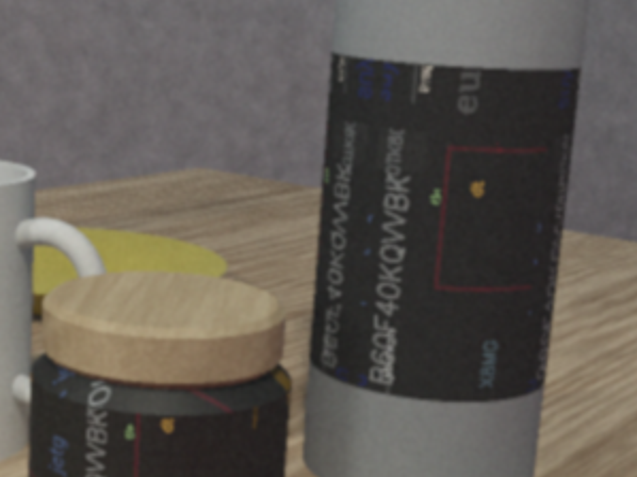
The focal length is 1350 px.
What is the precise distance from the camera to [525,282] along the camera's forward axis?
1.556ft

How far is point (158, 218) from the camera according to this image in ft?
3.20

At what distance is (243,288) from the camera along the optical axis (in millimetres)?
361

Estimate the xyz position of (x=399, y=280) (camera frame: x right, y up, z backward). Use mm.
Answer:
(27, -14, -467)

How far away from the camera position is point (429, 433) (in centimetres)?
47.5

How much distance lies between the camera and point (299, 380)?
24.33 inches

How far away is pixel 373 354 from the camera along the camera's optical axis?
0.48 metres

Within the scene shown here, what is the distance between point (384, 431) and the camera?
47.8 centimetres

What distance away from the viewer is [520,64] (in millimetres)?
454

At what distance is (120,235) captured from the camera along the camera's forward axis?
0.81 metres
